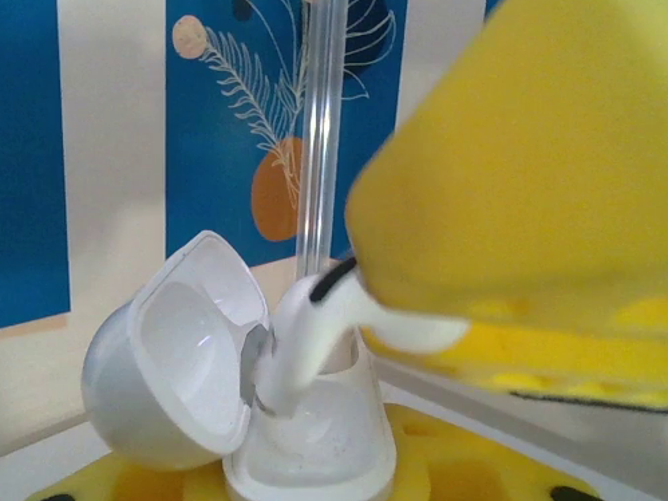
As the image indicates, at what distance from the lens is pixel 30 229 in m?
0.51

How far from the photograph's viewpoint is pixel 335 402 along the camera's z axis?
2.94 inches

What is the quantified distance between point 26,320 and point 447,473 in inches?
22.13

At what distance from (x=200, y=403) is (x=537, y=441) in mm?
693

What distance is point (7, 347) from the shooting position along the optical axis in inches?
20.47

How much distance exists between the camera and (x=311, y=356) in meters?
0.07

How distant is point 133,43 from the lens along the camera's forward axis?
1.832 ft

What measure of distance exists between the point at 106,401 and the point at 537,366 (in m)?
0.06

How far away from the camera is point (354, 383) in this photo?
0.250ft

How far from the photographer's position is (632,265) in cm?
3.9

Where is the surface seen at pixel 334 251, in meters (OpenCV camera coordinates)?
(-0.001, 0.001, 0.860)

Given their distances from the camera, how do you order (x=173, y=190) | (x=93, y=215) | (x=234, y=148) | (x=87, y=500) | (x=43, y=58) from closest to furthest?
(x=87, y=500)
(x=43, y=58)
(x=93, y=215)
(x=173, y=190)
(x=234, y=148)

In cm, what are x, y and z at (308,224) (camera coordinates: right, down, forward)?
(-4.2, -4.2, 84.8)

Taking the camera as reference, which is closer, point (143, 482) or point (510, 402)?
point (143, 482)

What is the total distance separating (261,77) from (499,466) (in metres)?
0.71

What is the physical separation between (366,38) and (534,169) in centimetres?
77.9

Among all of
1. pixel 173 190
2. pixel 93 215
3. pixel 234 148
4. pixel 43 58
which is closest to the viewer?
pixel 43 58

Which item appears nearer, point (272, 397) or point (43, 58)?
point (272, 397)

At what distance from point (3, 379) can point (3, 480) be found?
9.8cm

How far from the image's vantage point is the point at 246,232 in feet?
2.49

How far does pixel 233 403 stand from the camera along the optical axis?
76mm

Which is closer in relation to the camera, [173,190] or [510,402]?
[173,190]

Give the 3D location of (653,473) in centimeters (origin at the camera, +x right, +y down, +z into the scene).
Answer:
(36.2, 25.3, 62.0)
